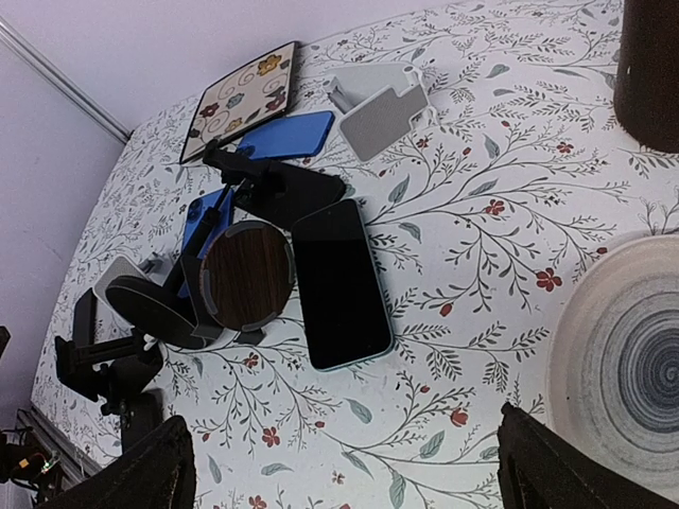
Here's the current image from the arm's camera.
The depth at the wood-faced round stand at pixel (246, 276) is 29.0 cm.
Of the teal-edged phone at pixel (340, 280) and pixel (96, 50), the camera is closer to the teal-edged phone at pixel (340, 280).
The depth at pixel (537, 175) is 27.0 cm.
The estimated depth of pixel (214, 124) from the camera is 54.3 cm.
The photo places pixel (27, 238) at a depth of 59.5 cm.
